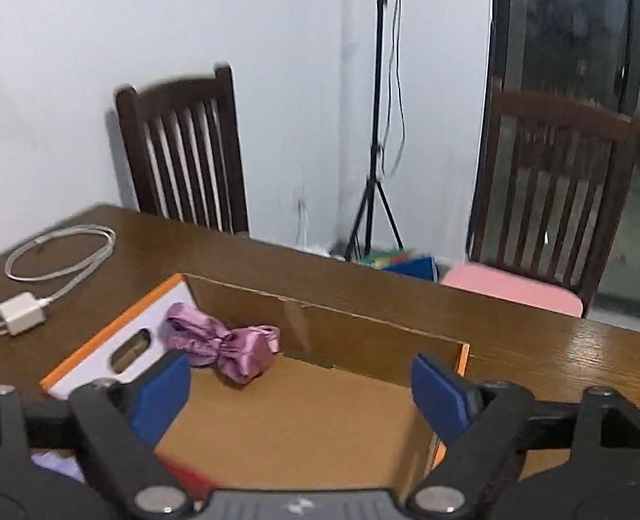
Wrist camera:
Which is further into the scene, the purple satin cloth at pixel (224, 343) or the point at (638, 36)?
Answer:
The point at (638, 36), I'd say.
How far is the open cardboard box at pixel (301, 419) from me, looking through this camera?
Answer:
433 millimeters from the camera.
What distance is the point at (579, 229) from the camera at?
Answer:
Approximately 1199 millimeters.
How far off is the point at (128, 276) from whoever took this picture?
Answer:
The point at (128, 276) sits about 656 millimeters away.
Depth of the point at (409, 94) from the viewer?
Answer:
Estimated at 1788 millimeters.
